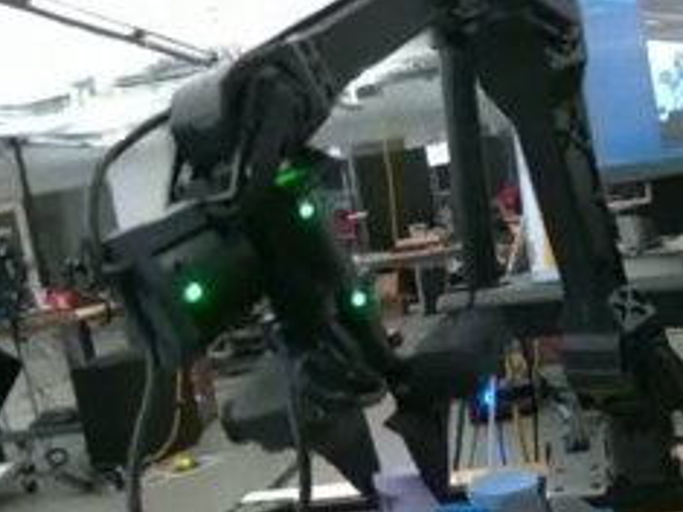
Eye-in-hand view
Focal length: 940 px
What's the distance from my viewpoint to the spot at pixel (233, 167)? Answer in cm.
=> Looks like 51.1 cm.
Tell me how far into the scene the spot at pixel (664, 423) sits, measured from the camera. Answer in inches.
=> 28.0 in or so.
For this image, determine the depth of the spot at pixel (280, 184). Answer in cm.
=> 51.6 cm, roughly.
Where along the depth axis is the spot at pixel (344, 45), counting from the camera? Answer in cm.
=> Close to 55.8 cm.
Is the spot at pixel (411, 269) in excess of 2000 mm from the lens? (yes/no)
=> yes
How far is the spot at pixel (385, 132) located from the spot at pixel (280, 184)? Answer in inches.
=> That's roughly 150.1 in.
